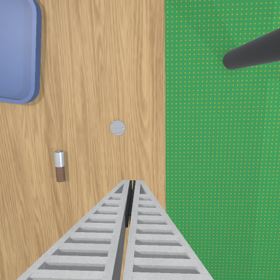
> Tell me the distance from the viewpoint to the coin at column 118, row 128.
38.7cm.
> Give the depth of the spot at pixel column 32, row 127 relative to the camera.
40.0cm.
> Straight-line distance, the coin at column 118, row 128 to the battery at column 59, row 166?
11.2cm.
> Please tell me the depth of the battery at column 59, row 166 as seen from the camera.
39.7cm.
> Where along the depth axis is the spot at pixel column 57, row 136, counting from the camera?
40.0cm.
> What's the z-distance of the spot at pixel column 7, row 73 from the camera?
38.1cm.
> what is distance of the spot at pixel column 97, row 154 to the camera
40.2cm.
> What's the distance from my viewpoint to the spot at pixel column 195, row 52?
118.0cm.
